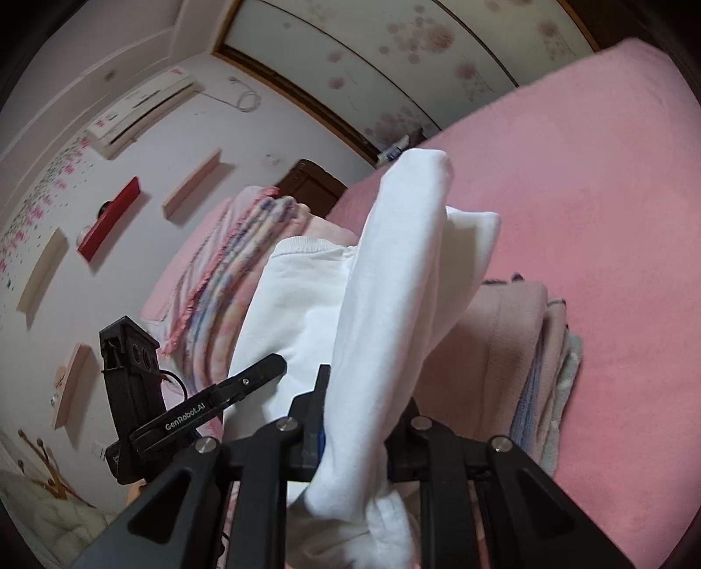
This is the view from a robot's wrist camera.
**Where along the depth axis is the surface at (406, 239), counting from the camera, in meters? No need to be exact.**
0.08 meters

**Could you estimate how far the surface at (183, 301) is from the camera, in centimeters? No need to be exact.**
63 centimeters

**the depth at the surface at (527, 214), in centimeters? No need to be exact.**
42 centimeters

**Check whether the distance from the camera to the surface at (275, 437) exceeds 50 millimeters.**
Yes

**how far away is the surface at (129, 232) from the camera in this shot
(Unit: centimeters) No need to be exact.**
102 centimeters

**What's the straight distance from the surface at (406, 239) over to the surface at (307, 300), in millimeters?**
119 millimeters

